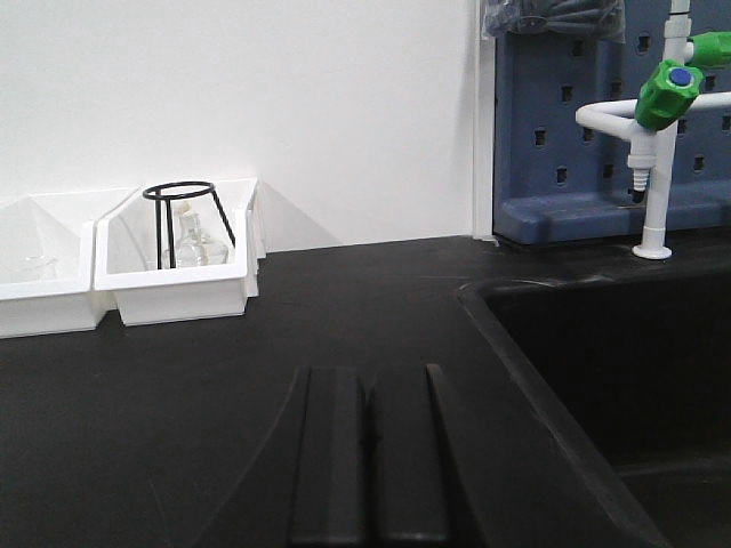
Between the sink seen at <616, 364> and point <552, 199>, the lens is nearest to the sink seen at <616, 364>.
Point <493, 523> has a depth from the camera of 7 centimeters.
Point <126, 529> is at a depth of 36 centimeters.
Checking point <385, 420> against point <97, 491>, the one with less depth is point <385, 420>.
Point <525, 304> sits 67 centimeters from the camera.
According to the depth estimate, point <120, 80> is 75 centimeters from the camera.
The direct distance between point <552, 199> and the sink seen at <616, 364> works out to 25 centimeters.
